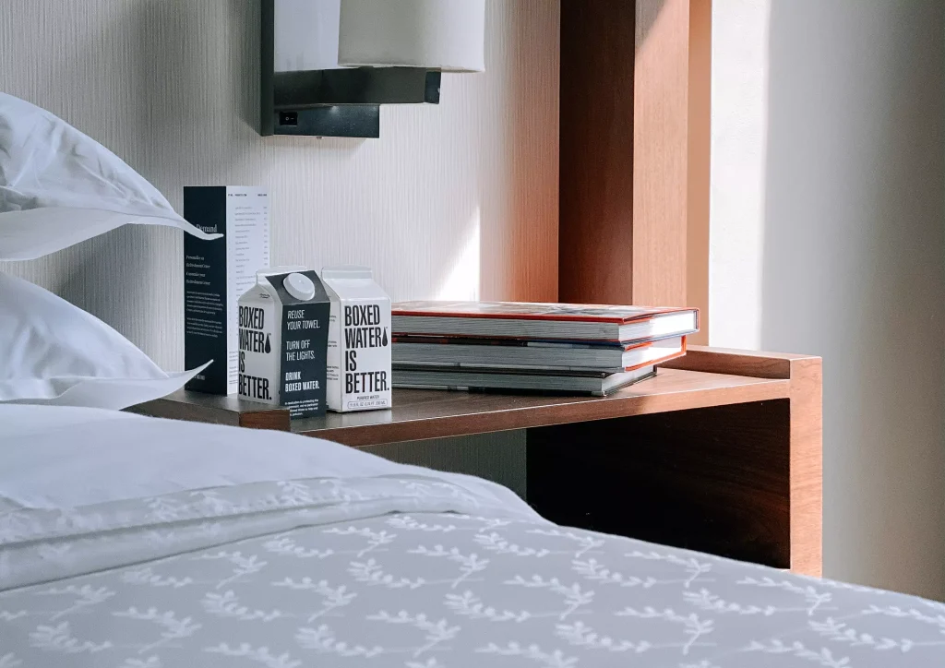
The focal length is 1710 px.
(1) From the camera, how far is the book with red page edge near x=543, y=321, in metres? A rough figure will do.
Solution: 1.70
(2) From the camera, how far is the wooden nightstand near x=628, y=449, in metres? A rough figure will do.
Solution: 2.04
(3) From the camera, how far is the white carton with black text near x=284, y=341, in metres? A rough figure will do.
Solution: 1.53
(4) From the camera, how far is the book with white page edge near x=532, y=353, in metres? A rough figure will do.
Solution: 1.71
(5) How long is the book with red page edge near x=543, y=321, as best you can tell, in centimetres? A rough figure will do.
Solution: 30
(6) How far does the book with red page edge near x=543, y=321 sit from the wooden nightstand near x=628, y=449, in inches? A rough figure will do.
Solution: 15
